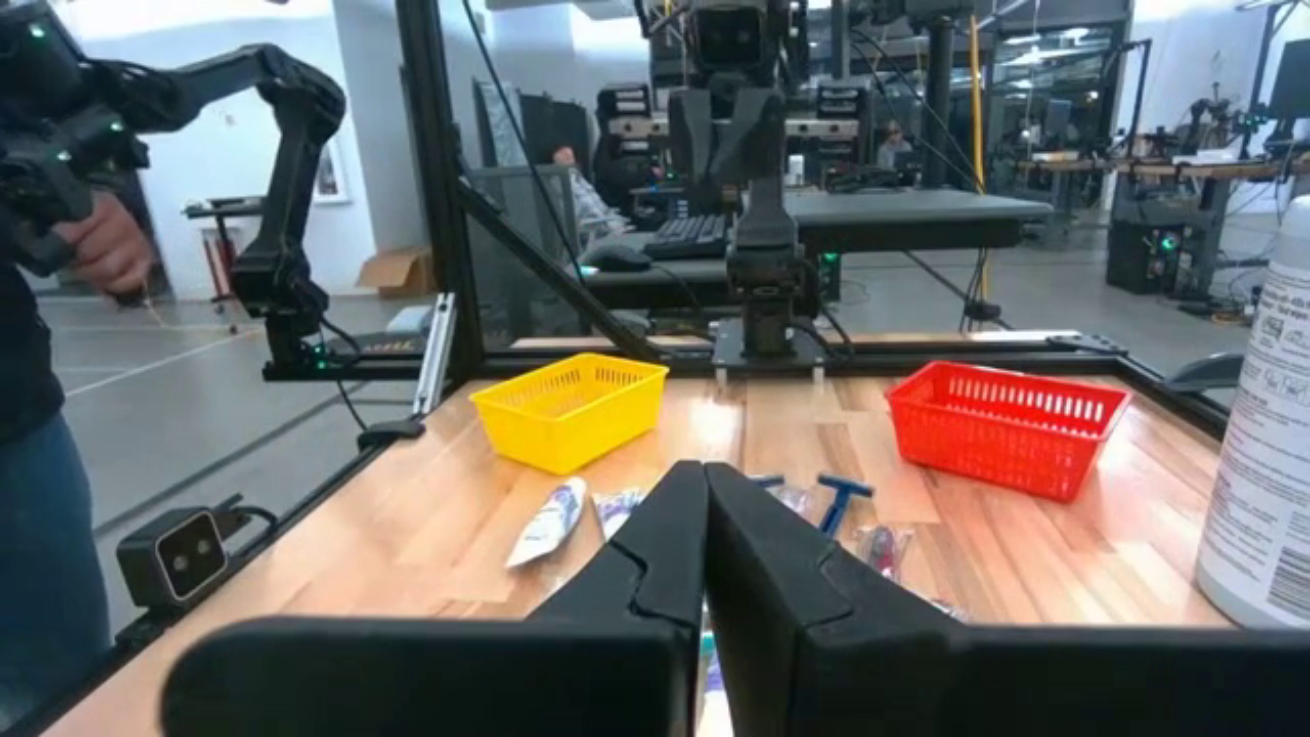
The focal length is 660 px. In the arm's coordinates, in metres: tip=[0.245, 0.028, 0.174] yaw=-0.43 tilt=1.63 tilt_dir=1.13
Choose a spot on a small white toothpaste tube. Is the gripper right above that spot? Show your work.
Small white toothpaste tube: pixel (553, 523)
Where the gripper would land: below the picture
Error right in the picture ≈ -0.085 m
Error up in the picture ≈ 0.293 m
Picture right, in the arm's axes = (cos(yaw), sin(yaw)) = (cos(-0.43), sin(-0.43)) = (0.909, -0.417)
Picture up, in the arm's axes = (-sin(yaw), cos(yaw)) = (0.417, 0.909)
Move = error right × picture right + error up × picture up = -0.085 × (0.909, -0.417) + 0.293 × (0.417, 0.909) = (0.045, 0.302) m
New position = tip + move = (0.245, 0.028) + (0.045, 0.302) = (0.290, 0.330) m
Length of the move = √(0.045² + 0.302²) = 0.305 m
Lined up (within 0.02 m)? 0.305 ≥ 0.02, so no
